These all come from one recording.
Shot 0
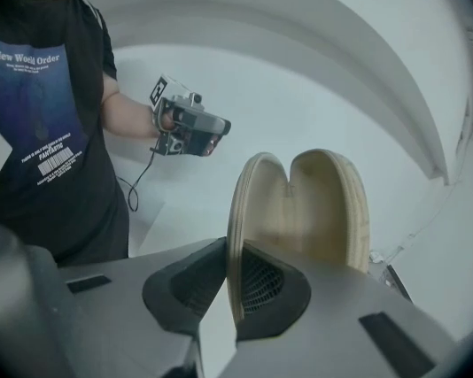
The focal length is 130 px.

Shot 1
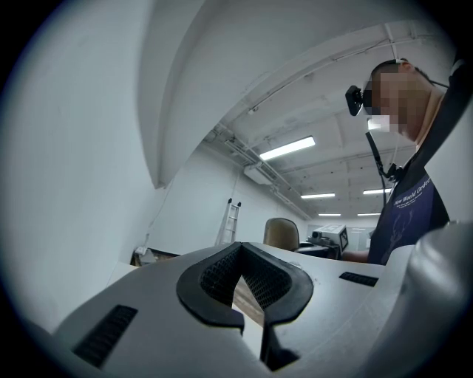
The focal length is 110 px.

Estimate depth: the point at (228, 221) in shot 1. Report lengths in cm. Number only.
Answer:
358.9
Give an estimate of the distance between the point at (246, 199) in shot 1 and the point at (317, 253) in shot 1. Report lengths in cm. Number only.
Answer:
407.1
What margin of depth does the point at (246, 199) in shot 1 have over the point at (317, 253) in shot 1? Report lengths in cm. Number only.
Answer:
406.2
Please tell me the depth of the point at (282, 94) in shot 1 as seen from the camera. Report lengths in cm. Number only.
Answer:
167.0
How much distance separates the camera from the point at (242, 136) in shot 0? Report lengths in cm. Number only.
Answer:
43.5
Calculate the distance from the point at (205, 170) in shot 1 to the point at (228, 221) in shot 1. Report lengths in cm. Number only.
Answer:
180.2
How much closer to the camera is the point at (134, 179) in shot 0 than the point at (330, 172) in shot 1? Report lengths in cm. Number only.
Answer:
284.2
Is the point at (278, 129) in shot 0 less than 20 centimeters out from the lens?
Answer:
no
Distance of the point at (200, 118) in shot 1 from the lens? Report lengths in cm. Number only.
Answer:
38.8
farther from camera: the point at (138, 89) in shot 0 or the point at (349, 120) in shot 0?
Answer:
point at (349, 120) in shot 0
